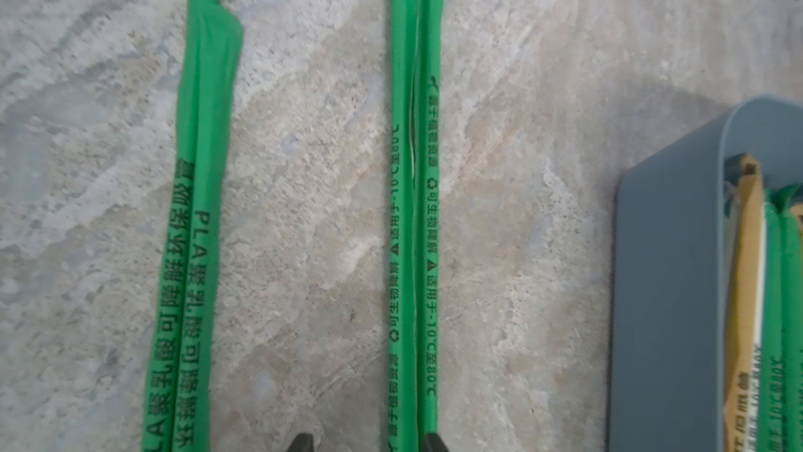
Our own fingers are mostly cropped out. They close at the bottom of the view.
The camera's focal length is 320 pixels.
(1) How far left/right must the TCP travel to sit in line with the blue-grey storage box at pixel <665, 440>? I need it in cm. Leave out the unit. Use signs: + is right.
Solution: +10
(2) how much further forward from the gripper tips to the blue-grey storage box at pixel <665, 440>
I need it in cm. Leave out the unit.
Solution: 1
